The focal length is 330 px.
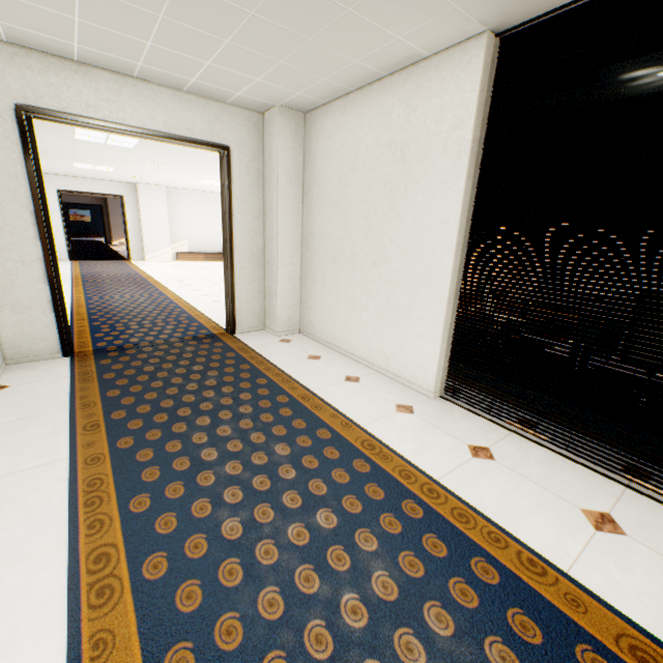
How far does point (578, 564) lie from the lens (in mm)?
1654

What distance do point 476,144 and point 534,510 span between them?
268 centimetres

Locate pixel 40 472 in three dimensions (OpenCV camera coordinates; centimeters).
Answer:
(-180, 88, 206)

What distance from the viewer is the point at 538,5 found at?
216 cm

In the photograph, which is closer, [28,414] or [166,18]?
[166,18]

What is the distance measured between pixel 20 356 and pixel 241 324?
2.49 meters

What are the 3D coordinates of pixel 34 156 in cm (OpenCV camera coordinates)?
(-296, -174, 331)

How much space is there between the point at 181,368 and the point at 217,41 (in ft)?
9.98

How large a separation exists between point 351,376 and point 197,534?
2.26 m

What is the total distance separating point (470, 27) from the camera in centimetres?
241

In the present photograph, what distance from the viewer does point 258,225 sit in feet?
15.6

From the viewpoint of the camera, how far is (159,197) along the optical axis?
13.4 metres

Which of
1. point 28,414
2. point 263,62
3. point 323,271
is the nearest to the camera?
point 28,414

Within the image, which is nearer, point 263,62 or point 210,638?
point 210,638

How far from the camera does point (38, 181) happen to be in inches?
133

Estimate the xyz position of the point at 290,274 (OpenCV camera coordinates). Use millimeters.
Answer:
(-596, -837, 4828)

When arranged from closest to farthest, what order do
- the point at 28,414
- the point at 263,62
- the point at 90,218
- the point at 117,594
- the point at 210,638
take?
the point at 210,638 → the point at 117,594 → the point at 28,414 → the point at 263,62 → the point at 90,218

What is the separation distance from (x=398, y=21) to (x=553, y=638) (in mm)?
3645

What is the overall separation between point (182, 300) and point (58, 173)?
9.10 metres

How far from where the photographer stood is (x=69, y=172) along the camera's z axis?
11.0 m

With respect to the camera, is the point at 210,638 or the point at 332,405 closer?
the point at 210,638

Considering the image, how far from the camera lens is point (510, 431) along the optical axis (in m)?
2.79

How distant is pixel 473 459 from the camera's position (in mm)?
2404
